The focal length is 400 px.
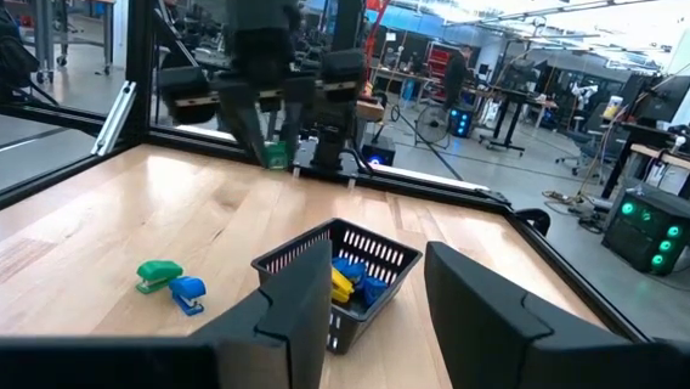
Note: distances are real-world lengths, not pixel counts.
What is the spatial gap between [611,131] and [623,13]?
162.9cm

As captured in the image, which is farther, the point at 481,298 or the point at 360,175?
the point at 360,175

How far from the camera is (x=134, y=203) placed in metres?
0.51

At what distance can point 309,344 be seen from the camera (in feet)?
0.24

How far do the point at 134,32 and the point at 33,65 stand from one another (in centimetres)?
22.2

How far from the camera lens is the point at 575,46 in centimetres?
446.8

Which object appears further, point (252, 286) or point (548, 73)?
point (548, 73)

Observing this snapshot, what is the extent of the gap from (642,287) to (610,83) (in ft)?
9.61

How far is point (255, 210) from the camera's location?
568mm

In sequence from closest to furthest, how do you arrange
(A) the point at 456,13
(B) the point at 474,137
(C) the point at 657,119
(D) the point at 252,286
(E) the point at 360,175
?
(D) the point at 252,286
(E) the point at 360,175
(C) the point at 657,119
(A) the point at 456,13
(B) the point at 474,137

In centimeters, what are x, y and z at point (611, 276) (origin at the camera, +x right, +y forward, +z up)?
(172.0, 251.9, -52.9)

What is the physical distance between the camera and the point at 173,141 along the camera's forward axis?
0.74m

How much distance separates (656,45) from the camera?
13.565 ft

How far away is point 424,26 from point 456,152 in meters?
1.48

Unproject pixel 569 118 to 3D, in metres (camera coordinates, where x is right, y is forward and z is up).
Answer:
(2.689, 4.691, 0.911)

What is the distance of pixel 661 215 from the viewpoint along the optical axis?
263.3cm

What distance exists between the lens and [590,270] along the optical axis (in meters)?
2.55

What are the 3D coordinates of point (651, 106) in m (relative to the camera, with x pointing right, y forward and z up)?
(2.637, 3.346, 0.756)

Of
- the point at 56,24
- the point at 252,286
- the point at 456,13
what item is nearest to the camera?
the point at 252,286

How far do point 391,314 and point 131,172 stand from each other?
0.45 meters

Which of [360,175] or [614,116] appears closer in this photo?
[360,175]

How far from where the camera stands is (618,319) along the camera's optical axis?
46.4cm

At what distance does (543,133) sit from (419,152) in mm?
2026
